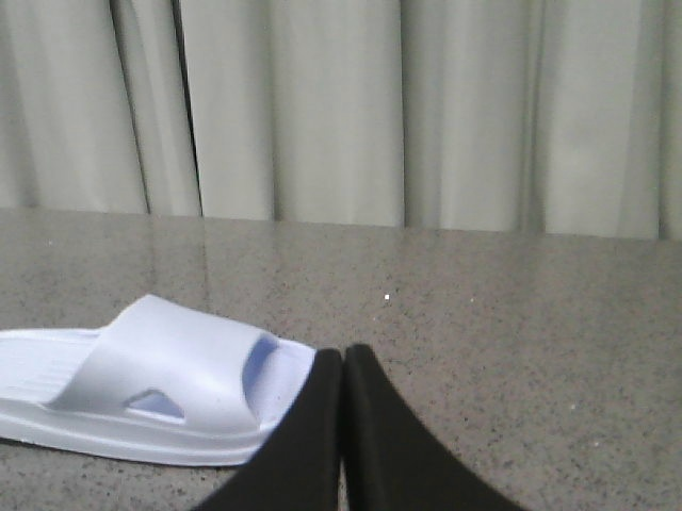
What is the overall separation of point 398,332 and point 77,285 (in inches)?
11.73

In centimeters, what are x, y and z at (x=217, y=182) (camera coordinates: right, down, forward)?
(-16.3, -8.0, 67.0)

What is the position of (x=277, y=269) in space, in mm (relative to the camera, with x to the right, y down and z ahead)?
(-67, 25, 516)

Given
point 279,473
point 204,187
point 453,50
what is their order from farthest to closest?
point 204,187 > point 453,50 > point 279,473

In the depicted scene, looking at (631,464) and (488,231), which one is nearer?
(631,464)

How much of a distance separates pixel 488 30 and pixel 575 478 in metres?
0.460

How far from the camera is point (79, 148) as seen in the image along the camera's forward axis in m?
0.682

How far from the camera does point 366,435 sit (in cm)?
7.8

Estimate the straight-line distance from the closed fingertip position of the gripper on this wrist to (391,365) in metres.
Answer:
0.244

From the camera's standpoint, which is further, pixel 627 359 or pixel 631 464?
pixel 627 359

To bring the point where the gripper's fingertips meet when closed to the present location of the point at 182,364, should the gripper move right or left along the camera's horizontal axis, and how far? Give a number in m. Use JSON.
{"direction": "left", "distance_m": 0.086}

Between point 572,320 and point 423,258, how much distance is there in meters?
0.168

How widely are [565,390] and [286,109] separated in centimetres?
46.2

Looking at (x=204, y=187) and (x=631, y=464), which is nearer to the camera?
(x=631, y=464)

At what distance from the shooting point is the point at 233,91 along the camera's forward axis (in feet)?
2.050

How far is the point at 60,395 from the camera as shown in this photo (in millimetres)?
266

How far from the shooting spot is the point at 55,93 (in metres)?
0.669

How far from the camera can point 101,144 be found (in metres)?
0.671

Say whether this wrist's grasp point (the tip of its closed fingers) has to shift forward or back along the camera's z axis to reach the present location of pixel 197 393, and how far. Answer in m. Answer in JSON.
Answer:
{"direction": "forward", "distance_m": 0.148}

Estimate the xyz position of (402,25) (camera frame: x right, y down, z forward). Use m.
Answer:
(0.065, -0.248, 0.593)

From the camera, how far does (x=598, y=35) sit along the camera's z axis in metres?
0.543

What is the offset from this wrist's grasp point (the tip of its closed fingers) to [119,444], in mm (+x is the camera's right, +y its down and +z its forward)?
(-116, 71, 153)

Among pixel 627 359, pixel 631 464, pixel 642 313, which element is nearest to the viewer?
pixel 631 464

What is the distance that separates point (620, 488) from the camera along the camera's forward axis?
0.256 metres

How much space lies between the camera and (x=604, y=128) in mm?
569

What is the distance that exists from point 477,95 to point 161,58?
1.229ft

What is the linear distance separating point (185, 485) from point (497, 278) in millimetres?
335
